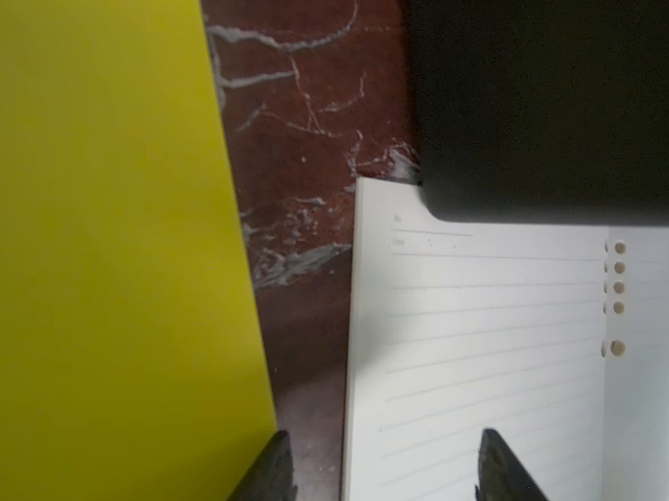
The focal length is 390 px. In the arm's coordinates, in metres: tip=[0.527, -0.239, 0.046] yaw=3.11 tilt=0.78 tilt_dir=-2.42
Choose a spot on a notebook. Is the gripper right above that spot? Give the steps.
Notebook: pixel (651, 371)
Going straight down, the gripper lands at: (342, 415)
Offset right in the picture ≈ 0.198 m
Offset up in the picture ≈ -0.024 m (measured parallel to the ground, though from here the point appears above the landing spot)
Picture right, in the arm's axes = (cos(yaw), sin(yaw)) = (cos(3.11), sin(3.11)) = (-1.000, 0.032)
Picture up, in the arm's axes = (-sin(yaw), cos(yaw)) = (-0.032, -1.000)
Move = offset right * picture right + offset up * picture up = 0.198 * (-1.000, 0.032) + (-0.024) * (-0.032, -1.000) = (-0.197, 0.030) m
New position = tip + move = (0.527, -0.239) + (-0.197, 0.030) = (0.330, -0.209) m
Length of the move = sqrt((-0.197)^2 + 0.030^2) = 0.199 m
Lined up (within 0.02 m)? 0.199 >= 0.02, so no
